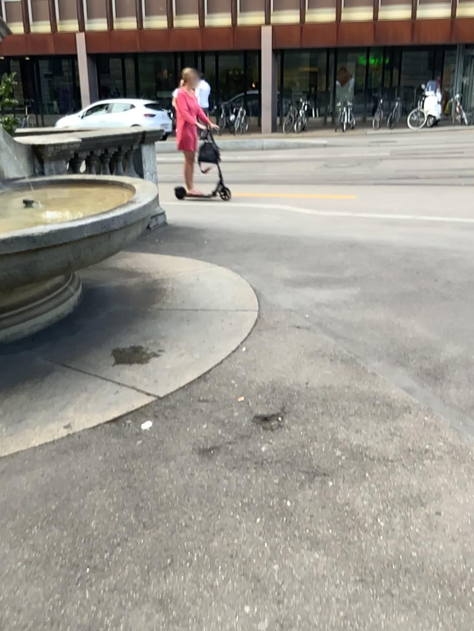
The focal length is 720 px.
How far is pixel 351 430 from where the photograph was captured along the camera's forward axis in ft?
10.7

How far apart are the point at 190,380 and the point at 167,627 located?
1822 millimetres

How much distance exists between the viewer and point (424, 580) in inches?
88.6

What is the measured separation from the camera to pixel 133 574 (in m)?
2.32

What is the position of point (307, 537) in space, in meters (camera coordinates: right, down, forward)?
(0.25, 0.78, 2.49)

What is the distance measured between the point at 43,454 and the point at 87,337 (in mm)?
1419

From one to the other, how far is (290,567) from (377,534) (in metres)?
0.36

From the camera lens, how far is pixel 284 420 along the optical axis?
3372 mm

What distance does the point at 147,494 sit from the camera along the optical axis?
278cm

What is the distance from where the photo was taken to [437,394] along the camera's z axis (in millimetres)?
3619

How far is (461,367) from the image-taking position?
3959 millimetres

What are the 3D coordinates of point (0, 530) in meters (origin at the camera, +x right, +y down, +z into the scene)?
(-0.84, 0.77, 2.54)

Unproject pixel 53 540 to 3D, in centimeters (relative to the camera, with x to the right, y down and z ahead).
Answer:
(-64, 79, 249)

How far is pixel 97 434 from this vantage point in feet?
10.7

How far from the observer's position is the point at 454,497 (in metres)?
2.71
